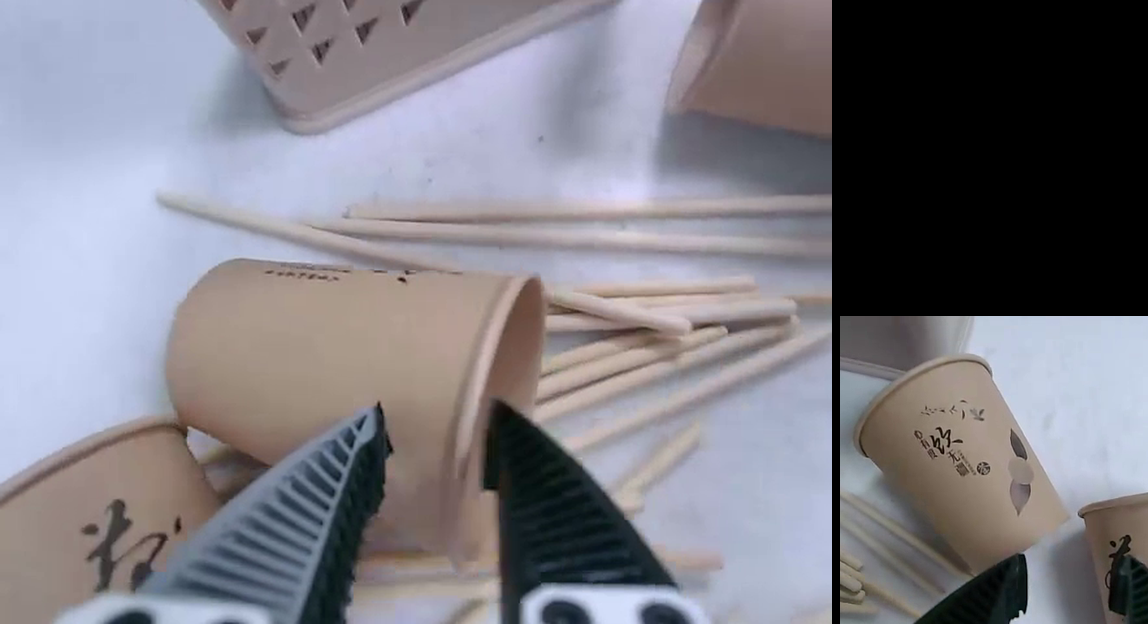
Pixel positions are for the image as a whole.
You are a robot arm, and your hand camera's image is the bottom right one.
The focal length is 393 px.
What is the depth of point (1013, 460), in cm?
16.1
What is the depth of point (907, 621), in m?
0.202
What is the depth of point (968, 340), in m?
0.250
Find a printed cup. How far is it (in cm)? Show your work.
Location: (950, 443)
Edge pixels: (905, 494), (1021, 431)
Size in the image = √((1021 - 905)² + (494 - 431)²) = 132 px
Physical size ≈ 5.6 cm
Distance = focal length · physical size / size in the image = 393 · 5.6 / 132 = 16.7 cm
